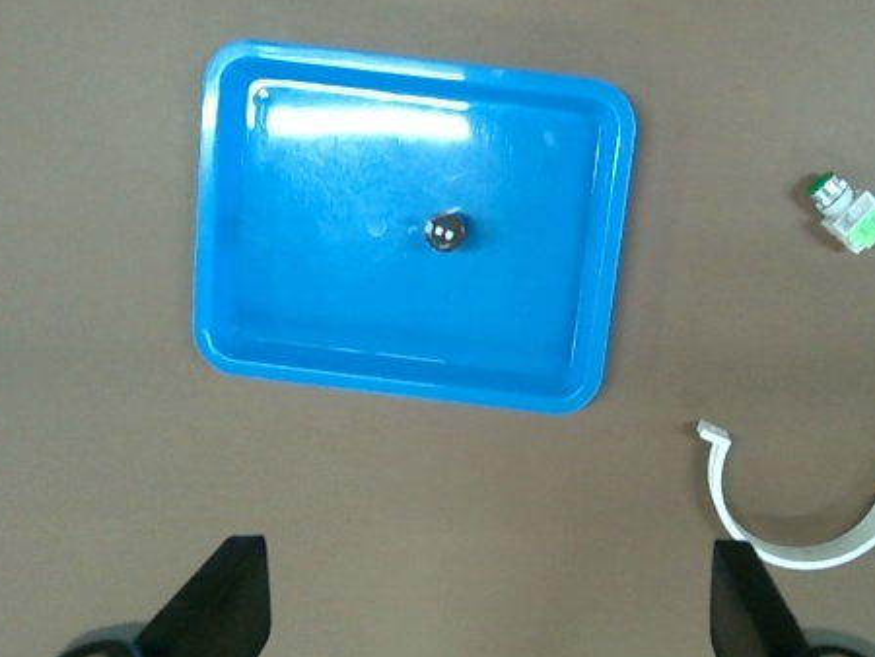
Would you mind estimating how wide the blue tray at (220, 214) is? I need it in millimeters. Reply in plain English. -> Something like 335 mm.
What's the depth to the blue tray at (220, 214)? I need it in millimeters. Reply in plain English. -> 598 mm, roughly.
